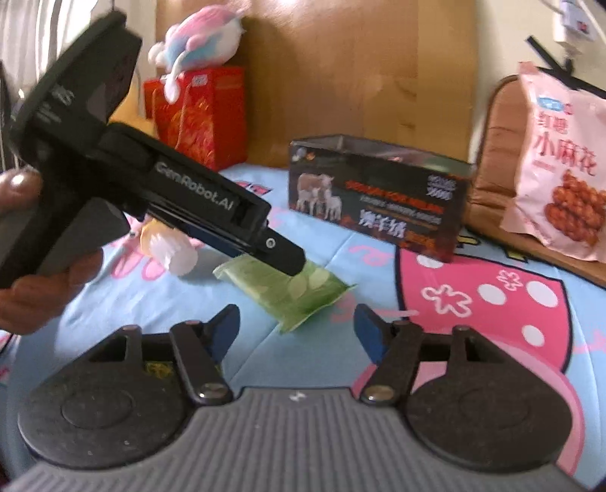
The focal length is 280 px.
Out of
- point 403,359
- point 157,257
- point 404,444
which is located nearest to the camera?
point 404,444

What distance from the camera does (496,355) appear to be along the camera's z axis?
0.06 m

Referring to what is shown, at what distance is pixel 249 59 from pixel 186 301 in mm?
478

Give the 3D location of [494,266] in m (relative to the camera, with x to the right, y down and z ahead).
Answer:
(0.198, 0.023, 0.230)

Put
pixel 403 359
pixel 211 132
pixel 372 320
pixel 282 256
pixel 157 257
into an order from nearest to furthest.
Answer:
pixel 403 359
pixel 372 320
pixel 282 256
pixel 157 257
pixel 211 132

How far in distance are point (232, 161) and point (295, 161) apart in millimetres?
253

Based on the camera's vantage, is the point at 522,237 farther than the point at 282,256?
Yes

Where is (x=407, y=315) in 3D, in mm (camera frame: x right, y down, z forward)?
(79, 50, 183)

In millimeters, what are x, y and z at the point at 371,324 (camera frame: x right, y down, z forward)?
(29, 31, 101)

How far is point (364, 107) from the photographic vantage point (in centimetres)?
40.7

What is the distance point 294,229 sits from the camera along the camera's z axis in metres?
0.29

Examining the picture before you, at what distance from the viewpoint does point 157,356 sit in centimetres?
7.6

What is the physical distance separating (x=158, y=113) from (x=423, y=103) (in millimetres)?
481

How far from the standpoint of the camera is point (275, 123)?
49.9cm

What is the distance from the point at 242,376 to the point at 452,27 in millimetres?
471

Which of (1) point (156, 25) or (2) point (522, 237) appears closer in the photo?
(2) point (522, 237)

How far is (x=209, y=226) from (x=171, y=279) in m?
0.13

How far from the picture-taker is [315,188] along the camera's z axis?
0.987 ft

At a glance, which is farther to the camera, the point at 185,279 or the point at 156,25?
the point at 156,25

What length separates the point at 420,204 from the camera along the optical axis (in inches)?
9.24

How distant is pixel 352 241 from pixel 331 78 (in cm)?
30.2

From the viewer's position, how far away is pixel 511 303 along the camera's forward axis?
183 millimetres

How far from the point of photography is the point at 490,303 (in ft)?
0.61
